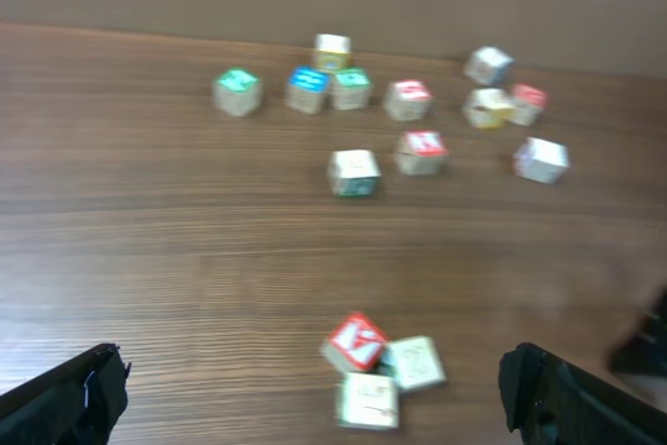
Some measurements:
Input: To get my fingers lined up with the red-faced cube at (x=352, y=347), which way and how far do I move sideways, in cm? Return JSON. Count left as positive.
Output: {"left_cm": -2}
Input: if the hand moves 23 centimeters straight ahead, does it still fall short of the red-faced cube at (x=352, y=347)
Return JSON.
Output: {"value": false}
